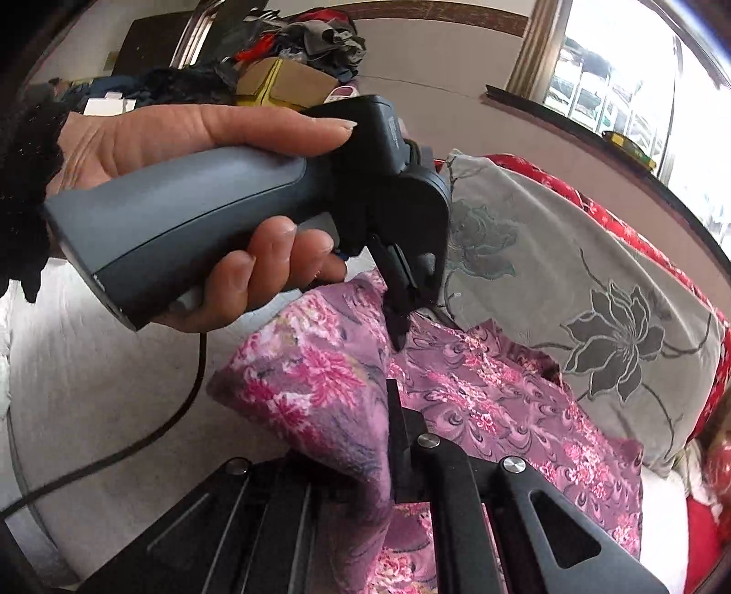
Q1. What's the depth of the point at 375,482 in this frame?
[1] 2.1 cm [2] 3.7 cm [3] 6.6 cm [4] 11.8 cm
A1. [3] 6.6 cm

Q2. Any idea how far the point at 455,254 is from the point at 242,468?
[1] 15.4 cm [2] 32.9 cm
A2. [2] 32.9 cm

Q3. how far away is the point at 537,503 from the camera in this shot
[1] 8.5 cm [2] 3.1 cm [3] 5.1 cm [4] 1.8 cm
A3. [3] 5.1 cm

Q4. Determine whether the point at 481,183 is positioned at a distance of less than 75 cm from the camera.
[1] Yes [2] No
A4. [1] Yes

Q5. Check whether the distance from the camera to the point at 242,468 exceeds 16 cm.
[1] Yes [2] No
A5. [2] No

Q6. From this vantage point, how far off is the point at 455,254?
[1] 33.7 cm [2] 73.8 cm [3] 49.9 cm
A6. [1] 33.7 cm

